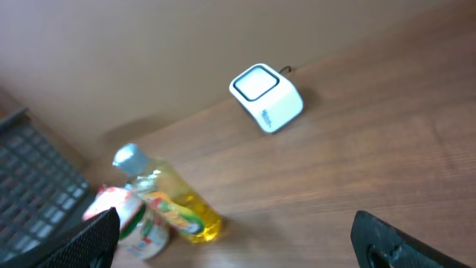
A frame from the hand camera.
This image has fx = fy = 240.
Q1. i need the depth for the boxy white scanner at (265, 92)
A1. Approx. 43.4 centimetres

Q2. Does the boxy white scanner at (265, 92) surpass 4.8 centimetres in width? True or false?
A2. True

